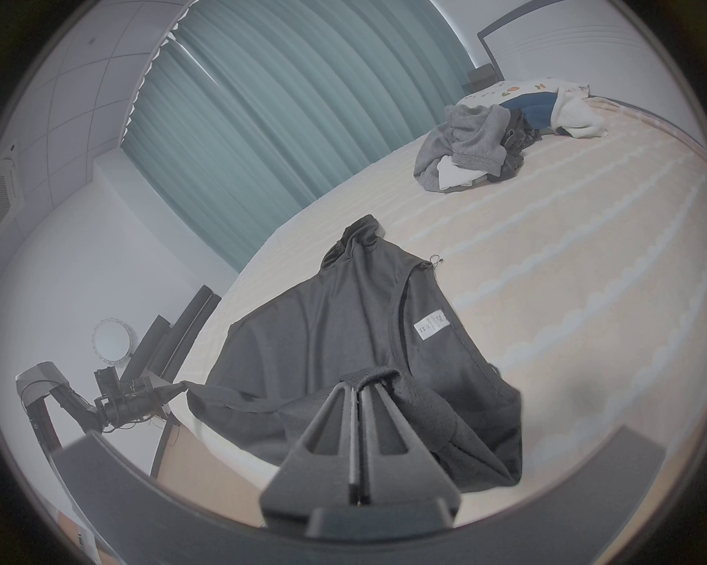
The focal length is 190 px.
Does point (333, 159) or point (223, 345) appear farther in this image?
point (333, 159)

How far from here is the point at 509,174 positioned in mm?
252

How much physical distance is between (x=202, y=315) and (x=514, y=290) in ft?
8.58

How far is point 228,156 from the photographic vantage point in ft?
4.52

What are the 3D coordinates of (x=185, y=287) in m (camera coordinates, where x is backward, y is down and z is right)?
(-1.835, 0.055, -2.006)

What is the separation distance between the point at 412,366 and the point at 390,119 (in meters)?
1.62

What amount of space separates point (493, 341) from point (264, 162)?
192.5 cm

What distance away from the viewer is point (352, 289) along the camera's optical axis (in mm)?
297

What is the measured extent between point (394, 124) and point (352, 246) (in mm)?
1404

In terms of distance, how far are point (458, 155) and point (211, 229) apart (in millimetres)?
2611

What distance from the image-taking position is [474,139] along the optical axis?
253 millimetres

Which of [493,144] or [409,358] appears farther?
[493,144]

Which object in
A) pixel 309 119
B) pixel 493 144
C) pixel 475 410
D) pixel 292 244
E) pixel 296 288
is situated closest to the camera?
pixel 475 410

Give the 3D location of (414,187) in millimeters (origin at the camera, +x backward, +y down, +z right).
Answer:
(-453, -248, 160)

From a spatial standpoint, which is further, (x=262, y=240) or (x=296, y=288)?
(x=262, y=240)

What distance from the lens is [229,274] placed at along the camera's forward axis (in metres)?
2.33

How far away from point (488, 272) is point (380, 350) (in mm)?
148

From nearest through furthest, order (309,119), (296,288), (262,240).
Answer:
(296,288)
(309,119)
(262,240)

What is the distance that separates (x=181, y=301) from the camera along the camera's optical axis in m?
1.77

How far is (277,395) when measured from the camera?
0.23 m

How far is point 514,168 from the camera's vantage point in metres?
0.25

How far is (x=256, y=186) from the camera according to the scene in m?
1.59

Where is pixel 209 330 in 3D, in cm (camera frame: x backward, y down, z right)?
(-73.6, 22.2, -66.1)
